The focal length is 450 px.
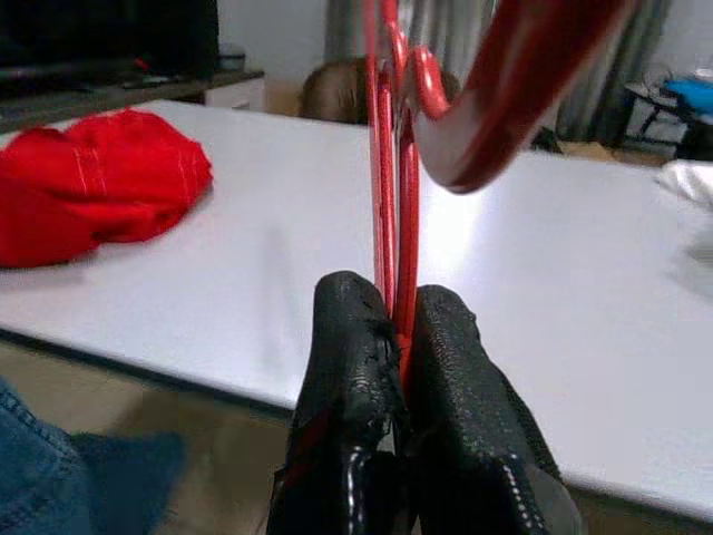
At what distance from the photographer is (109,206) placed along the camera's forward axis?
0.36 metres

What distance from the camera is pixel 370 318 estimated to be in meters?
0.07

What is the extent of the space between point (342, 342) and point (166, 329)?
24.6 centimetres

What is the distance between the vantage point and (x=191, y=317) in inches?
11.59

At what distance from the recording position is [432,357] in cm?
6.9

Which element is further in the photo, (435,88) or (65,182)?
(65,182)

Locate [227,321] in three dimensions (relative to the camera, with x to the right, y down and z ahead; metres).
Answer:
(-0.084, 0.037, 0.292)

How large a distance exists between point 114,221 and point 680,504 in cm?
39.8

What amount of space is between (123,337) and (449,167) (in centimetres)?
26.6

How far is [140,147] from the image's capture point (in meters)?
0.43

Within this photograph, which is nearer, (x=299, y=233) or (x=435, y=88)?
(x=435, y=88)

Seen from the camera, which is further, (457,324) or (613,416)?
(613,416)

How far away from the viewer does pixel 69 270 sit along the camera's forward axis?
334mm

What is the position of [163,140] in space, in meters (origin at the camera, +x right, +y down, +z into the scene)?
(-0.208, -0.131, 0.482)

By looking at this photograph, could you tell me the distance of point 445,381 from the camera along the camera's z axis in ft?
0.21

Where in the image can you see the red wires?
(392,223)

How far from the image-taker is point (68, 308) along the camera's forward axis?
29.5 centimetres

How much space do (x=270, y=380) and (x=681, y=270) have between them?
36.9 centimetres
